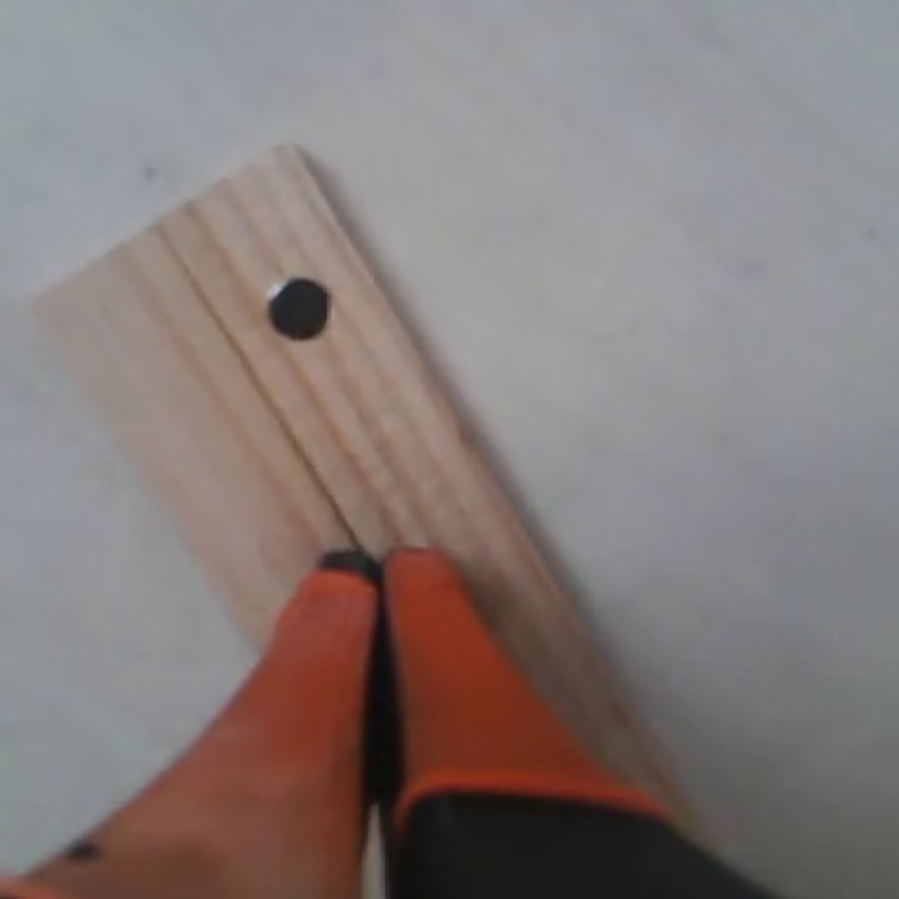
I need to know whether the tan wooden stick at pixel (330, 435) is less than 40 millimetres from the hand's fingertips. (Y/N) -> Y
